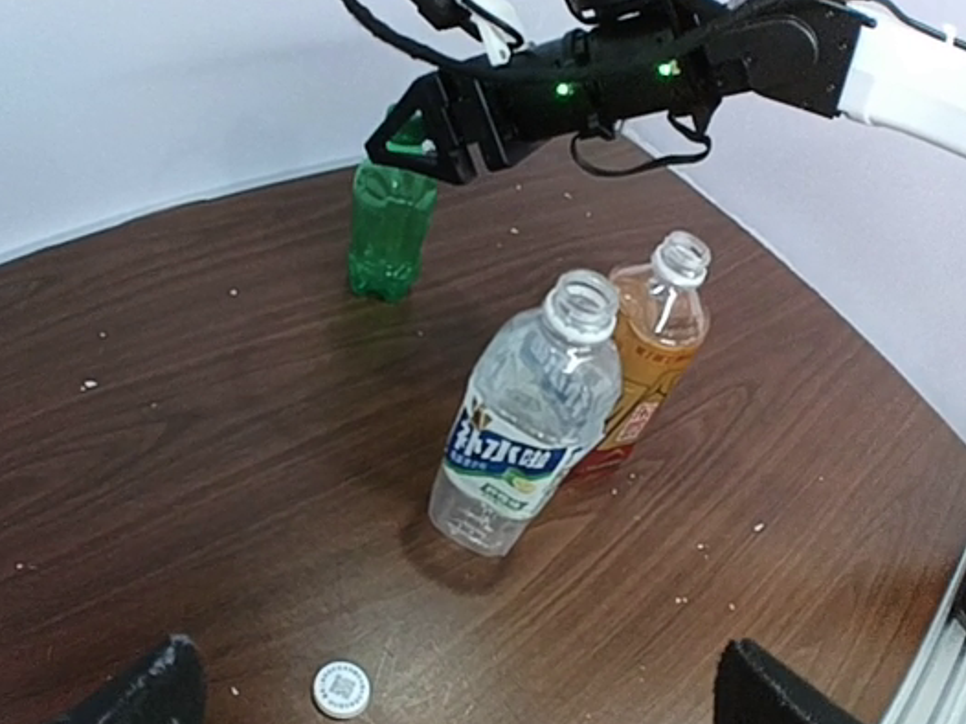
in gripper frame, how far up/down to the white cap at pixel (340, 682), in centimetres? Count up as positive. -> -19
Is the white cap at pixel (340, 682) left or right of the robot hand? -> left
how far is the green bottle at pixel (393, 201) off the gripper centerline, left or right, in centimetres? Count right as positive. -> -5
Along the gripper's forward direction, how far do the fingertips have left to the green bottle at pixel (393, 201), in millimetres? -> 369
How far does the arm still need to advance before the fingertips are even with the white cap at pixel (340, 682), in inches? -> 5
